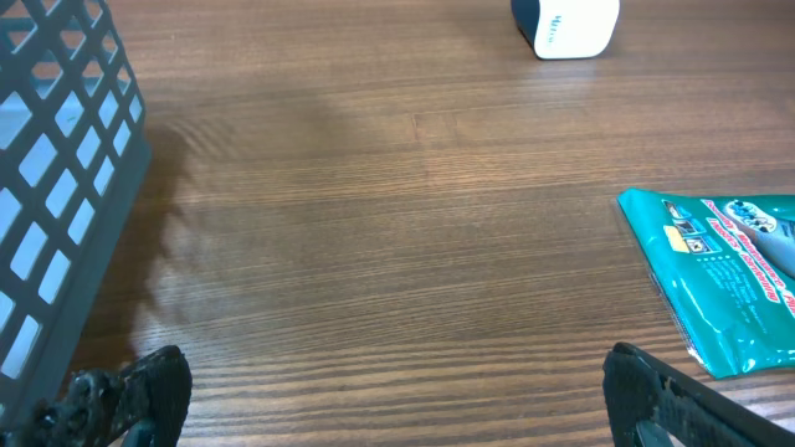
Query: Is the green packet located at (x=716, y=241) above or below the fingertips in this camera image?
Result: above
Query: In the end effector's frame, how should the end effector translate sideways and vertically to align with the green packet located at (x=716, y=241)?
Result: right 8.6 in, down 2.3 in
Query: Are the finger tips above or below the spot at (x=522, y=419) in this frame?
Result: above
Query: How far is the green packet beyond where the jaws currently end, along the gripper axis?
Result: roughly 6.7 in
